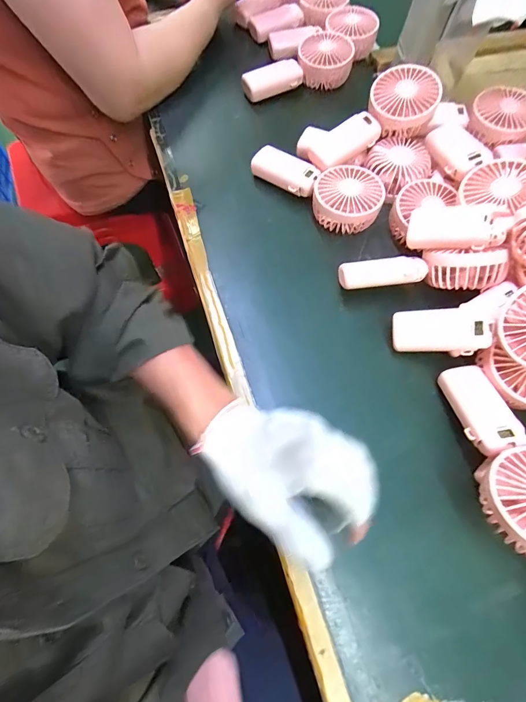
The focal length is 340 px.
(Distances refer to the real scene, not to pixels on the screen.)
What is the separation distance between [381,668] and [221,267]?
425mm

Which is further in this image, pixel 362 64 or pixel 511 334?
pixel 362 64

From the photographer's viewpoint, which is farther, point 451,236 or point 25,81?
point 25,81

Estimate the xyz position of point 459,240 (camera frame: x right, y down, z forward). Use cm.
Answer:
(20.9, -11.7, 36.0)

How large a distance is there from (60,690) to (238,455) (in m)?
0.18

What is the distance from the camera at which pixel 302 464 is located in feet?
0.79

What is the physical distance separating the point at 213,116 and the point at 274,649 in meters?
0.79

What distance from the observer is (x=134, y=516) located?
306 mm

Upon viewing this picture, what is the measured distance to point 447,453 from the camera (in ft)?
1.18

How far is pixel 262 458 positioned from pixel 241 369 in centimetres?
14.8

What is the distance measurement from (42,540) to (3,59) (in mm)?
661

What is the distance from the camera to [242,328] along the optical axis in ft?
1.30

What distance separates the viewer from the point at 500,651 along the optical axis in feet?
0.97

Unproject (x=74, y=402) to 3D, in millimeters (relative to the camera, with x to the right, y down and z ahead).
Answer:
(-150, 41, 270)

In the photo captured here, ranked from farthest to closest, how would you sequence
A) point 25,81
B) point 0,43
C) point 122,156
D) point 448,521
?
point 122,156 → point 25,81 → point 0,43 → point 448,521

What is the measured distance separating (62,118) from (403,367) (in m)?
0.67

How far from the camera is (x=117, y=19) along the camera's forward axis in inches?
17.48

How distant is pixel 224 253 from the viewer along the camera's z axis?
438 millimetres

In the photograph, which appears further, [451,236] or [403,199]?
[403,199]

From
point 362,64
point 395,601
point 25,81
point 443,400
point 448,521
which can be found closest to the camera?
point 395,601

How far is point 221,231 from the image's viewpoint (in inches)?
17.93

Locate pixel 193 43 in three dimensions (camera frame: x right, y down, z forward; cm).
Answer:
(-11.5, -51.2, 56.5)

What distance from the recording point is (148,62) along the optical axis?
54.8cm
